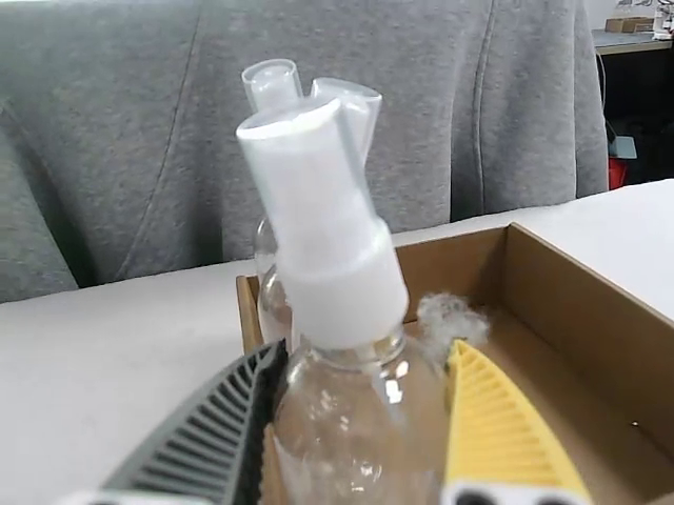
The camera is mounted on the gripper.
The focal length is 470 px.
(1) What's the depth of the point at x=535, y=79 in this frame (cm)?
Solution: 37.7
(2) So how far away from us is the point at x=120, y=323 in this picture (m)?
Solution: 0.294
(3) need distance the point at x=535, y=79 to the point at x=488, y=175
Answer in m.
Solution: 0.082
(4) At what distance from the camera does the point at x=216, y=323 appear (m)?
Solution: 0.286
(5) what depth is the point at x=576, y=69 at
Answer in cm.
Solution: 39.8
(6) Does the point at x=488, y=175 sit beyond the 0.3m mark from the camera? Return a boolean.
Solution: True
